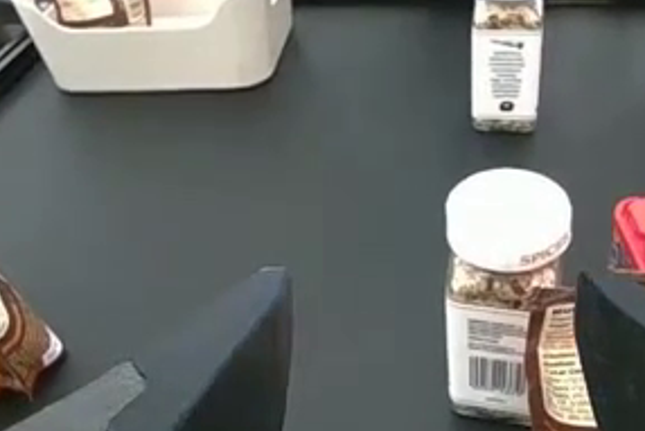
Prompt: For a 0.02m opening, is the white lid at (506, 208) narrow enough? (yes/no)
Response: No.

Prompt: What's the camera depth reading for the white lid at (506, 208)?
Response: About 0.266m.

